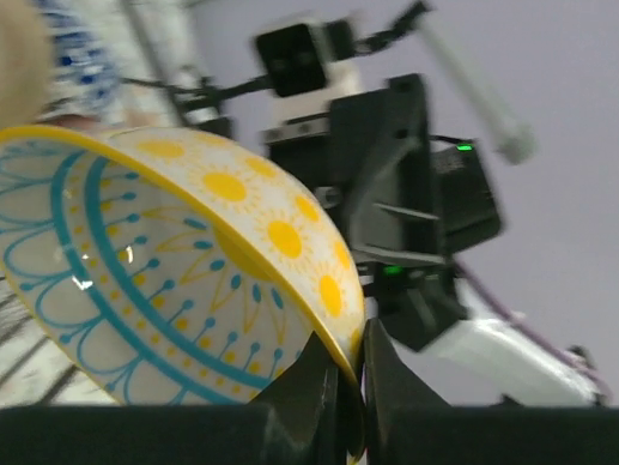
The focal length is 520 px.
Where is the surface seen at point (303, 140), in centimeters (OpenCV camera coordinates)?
(-0.3, -5.4, 31.2)

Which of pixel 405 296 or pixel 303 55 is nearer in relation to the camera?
pixel 303 55

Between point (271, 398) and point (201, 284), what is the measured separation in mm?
95

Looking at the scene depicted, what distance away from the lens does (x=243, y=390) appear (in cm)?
17.2

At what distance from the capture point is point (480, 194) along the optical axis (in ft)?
1.109

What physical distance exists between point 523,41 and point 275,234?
0.810 metres

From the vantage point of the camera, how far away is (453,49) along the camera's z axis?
0.629 meters

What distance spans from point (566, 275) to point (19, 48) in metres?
0.805

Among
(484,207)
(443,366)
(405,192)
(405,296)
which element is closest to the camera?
(405,192)

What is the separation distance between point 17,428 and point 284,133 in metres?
0.291

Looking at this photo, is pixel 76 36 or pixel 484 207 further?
pixel 76 36

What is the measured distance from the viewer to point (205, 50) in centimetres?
90.4

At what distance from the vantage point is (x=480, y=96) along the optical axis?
0.616m

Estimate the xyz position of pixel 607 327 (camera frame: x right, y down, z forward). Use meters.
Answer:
(0.507, 0.161, 0.820)

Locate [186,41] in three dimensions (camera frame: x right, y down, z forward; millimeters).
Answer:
(-185, -290, 818)

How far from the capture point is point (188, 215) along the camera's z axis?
0.169m

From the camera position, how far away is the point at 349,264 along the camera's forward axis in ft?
0.425

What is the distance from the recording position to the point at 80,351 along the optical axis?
0.168 meters

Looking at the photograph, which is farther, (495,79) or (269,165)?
(495,79)

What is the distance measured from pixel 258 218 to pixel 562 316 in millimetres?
862

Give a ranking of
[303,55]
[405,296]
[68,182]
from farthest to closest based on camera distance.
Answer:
[405,296], [303,55], [68,182]

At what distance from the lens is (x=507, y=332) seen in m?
0.425

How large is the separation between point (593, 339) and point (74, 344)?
2.877 ft
